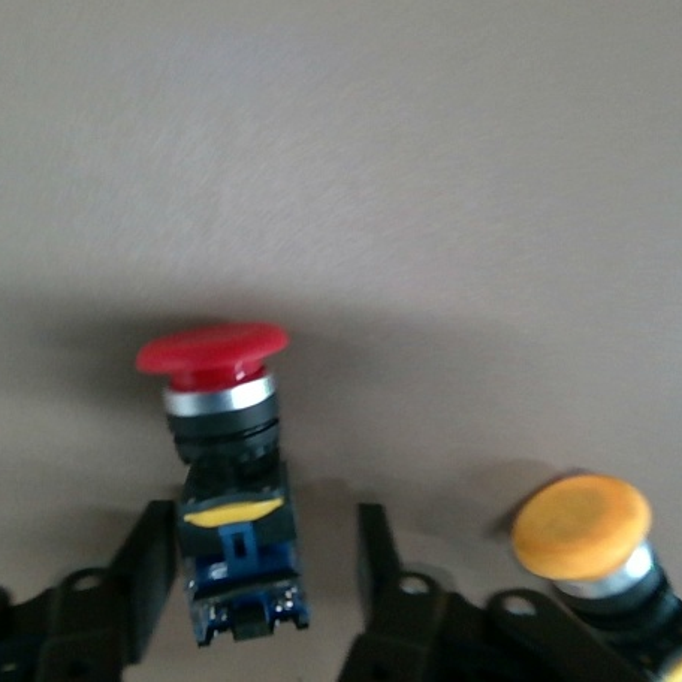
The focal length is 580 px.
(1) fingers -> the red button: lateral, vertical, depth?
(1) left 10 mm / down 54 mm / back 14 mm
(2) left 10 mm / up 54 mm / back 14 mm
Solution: 2
